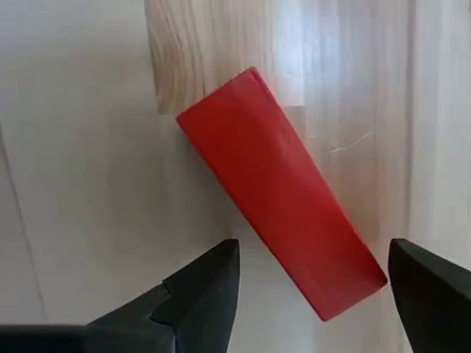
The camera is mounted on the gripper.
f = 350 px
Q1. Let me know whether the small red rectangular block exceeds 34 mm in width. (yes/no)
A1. No.

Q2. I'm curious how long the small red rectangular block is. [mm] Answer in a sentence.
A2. A ruler laid along the small red rectangular block would read about 70 mm.

